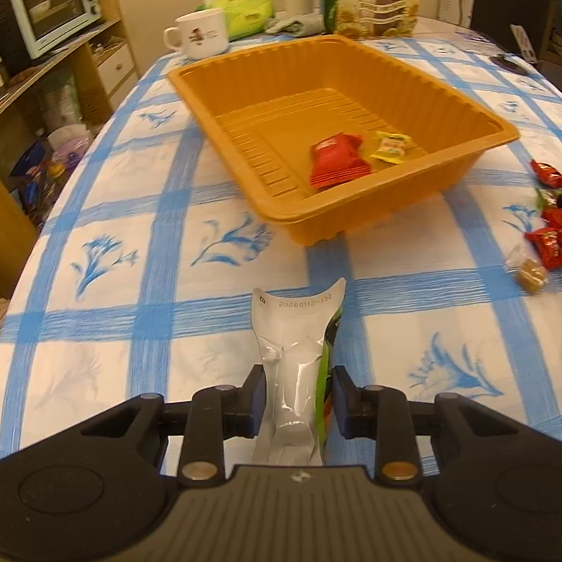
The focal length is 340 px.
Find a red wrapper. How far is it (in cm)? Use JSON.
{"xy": [337, 158], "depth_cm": 24.4}
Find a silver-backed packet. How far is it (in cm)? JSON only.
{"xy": [292, 357], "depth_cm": 14.9}
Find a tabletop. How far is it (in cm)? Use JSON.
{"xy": [125, 275], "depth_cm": 22.6}
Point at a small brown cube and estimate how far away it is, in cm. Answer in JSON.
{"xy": [531, 274], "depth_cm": 19.8}
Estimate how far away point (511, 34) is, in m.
0.70
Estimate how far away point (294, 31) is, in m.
0.50
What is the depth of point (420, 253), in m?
0.22
